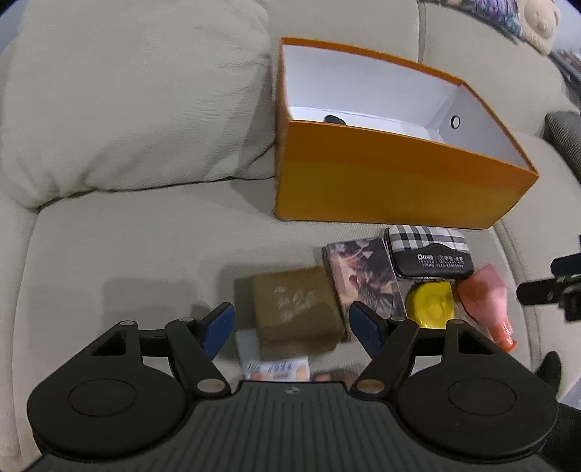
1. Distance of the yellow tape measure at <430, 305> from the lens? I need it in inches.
8.9 in
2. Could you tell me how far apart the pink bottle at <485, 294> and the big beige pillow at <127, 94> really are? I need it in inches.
16.9 in
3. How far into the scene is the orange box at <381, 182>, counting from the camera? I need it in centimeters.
22.1 cm
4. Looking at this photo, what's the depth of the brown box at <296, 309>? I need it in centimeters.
18.4 cm
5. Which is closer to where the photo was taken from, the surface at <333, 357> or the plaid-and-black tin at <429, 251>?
The surface at <333, 357>
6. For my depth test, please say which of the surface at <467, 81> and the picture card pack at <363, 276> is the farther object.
The surface at <467, 81>
